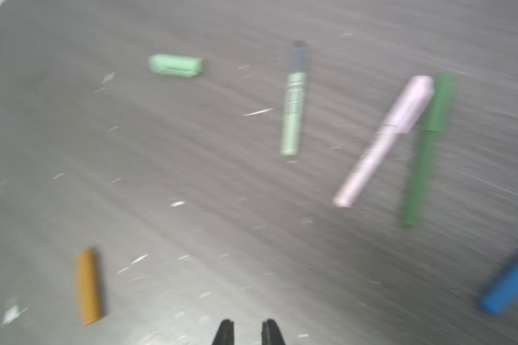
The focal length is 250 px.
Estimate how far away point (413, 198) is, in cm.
20.8
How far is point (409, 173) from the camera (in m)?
0.221
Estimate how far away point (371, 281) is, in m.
0.201
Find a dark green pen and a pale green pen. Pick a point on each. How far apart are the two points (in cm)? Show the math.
Dark green pen: at (439, 110), depth ≈ 22.3 cm
Pale green pen: at (297, 77), depth ≈ 25.3 cm
Difference in the image plane ≈ 12.5 cm
Depth difference = 25.3 − 22.3 = 3.0 cm
Total distance = √(difference in the image plane² + depth difference²) = √(12.5² + 3.0²) = 12.9 cm
